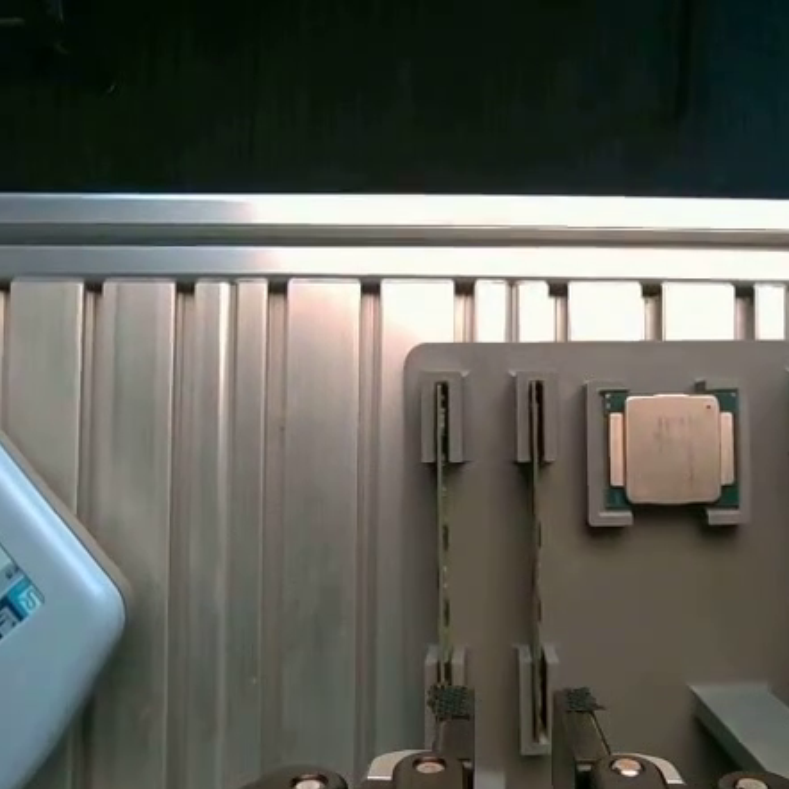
If this photo were rotated 360 degrees, which side would the square silver processor be on, right or left? -> right
Suppose the square silver processor gets nudged to the right in the picture; would it end up more centred? -> no
